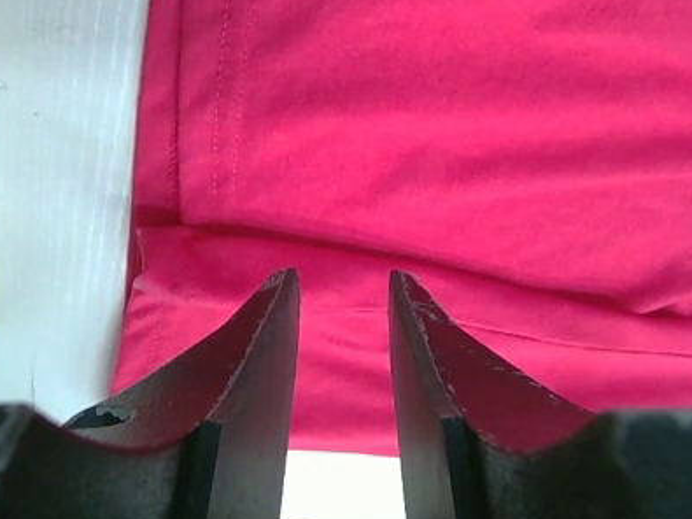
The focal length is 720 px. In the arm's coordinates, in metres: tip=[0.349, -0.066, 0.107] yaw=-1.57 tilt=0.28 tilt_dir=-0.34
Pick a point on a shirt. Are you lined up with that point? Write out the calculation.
Shirt: pixel (521, 34)
Where the gripper would land: (318, 80)
Offset right in the picture ≈ 0.063 m
Offset up in the picture ≈ 0.013 m
Picture right, in the arm's axes = (cos(yaw), sin(yaw)) = (cos(-1.57), sin(-1.57)) = (0.001, -1.000)
Picture up, in the arm's axes = (-sin(yaw), cos(yaw)) = (1.000, 0.001)
Move = offset right × picture right + offset up × picture up = 0.063 × (0.001, -1.000) + 0.013 × (1.000, 0.001) = (0.013, -0.063) m
New position = tip + move = (0.349, -0.066) + (0.013, -0.063) = (0.362, -0.129) m
Length of the move = √(0.013² + (-0.063)²) = 0.064 m
Lined up (within 0.02 m)? 0.064 ≥ 0.02, so no
